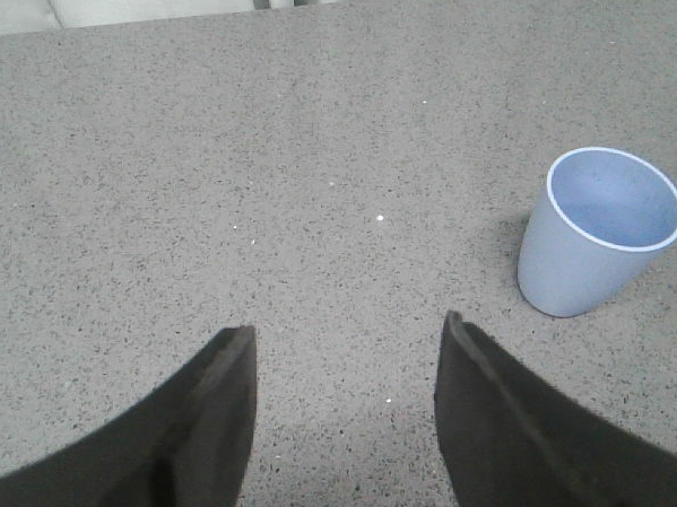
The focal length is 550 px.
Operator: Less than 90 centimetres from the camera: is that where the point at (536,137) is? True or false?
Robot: true
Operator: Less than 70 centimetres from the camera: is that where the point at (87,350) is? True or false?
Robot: true
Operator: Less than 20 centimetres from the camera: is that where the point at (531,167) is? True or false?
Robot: false
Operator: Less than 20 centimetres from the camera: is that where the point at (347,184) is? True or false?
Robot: false
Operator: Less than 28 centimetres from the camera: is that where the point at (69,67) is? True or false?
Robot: false
